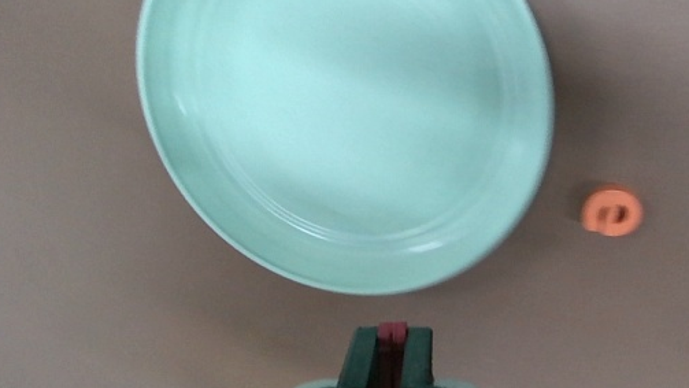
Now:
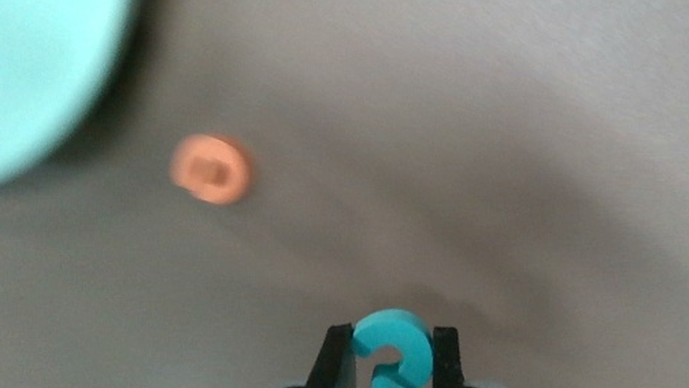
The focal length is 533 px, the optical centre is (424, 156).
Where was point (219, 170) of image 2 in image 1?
[620, 212]
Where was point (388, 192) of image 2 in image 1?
out of view
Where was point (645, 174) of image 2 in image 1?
out of view
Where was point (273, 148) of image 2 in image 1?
[652, 183]
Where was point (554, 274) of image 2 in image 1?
out of view
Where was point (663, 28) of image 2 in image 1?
out of view
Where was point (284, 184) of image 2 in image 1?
[665, 206]
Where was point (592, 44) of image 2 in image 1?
out of view
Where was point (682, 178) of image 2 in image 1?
out of view
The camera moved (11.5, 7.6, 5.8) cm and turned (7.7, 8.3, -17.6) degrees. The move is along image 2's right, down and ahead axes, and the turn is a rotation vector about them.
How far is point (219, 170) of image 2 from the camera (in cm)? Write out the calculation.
In image 1: (620, 212)
Lens distortion: small
With the camera's turn undone = (620, 212) rotated by (-7.7, -8.3, 17.6) degrees = (505, 326)
Disparity in x = 505 - 219 = 286 px
Pixels from centre = 505 - 424 = 81 px
Depth = (focal length × move right - pixels from centre × move ahead) / disparity = (533 × 11.5 - 81 × 5.8) / 286 = (6129.5 - 469.8) / 286 = 5659.7 / 286 = 19.8 cm
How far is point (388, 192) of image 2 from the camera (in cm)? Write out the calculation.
In image 1: out of view, so can't triangulate
Depth by eye ≈ 19.7 cm
